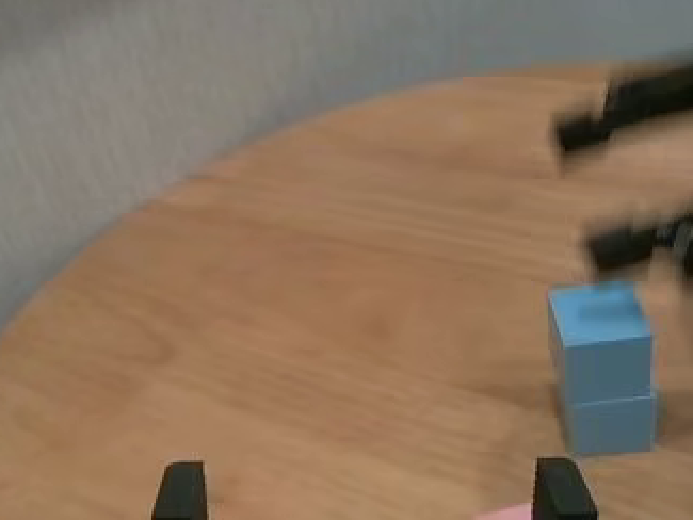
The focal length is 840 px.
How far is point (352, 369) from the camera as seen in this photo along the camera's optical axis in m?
0.37

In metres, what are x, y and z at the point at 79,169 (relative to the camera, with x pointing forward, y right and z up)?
(0.473, -0.152, 0.052)

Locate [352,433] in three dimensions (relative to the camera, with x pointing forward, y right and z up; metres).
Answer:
(0.344, 0.002, -0.071)

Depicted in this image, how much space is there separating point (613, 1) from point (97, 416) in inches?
26.59

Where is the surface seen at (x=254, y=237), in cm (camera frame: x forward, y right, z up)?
(46.3, -5.1, 1.2)

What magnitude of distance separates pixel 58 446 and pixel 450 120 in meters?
0.30

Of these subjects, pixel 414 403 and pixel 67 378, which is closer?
pixel 414 403

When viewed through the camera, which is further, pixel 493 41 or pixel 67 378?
pixel 493 41

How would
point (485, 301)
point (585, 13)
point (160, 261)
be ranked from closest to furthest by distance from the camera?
point (485, 301)
point (160, 261)
point (585, 13)

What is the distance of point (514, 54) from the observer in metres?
0.74

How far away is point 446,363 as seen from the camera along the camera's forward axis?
1.199 ft

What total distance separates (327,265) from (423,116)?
0.497 ft

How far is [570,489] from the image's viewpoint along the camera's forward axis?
163 millimetres

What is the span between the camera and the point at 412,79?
655 millimetres

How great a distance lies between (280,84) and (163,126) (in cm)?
9.5

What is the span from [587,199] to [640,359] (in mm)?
169

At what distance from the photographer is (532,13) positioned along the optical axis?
739mm

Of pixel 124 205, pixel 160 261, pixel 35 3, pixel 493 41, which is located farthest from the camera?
pixel 493 41

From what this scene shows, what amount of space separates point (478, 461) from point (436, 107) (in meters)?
0.28

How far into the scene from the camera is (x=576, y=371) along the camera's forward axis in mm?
289

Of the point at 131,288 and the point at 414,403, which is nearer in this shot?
the point at 414,403

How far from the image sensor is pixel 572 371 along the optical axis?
0.29 m

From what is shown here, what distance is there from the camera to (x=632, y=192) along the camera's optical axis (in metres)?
0.44
